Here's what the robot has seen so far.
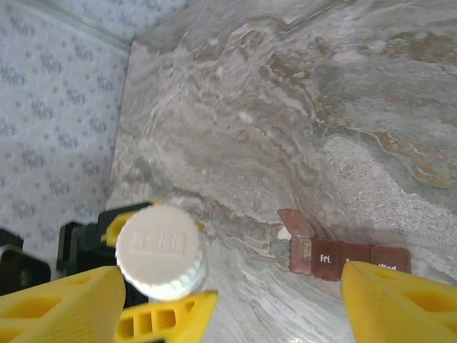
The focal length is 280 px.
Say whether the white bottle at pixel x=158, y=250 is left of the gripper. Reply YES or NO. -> YES
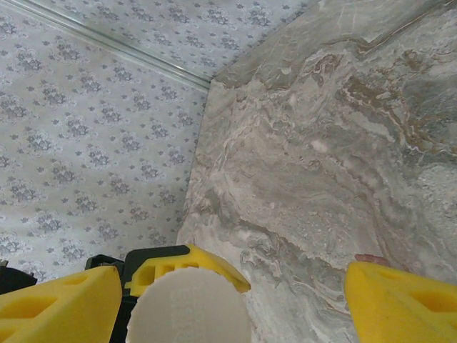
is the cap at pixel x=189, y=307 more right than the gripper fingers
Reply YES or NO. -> NO
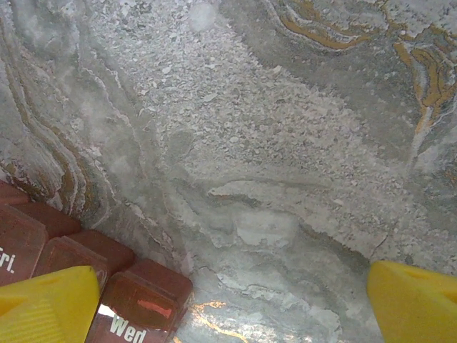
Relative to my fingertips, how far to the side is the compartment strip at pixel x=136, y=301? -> That's 34 mm to the left.
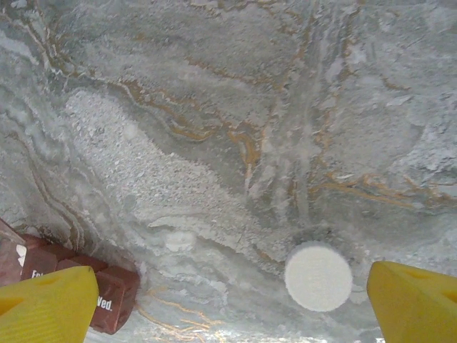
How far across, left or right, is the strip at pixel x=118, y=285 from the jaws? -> Best guess: 78 mm to the left.
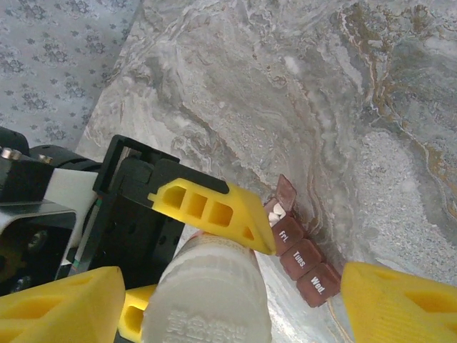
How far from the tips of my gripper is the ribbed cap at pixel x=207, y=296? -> My estimate: 12 mm.
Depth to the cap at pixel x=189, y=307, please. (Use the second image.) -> 82 mm.
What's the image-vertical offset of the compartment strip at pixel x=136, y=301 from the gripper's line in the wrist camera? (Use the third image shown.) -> Nudge it 12 mm down.
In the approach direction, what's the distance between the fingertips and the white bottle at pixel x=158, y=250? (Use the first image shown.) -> Looks like 33 mm.
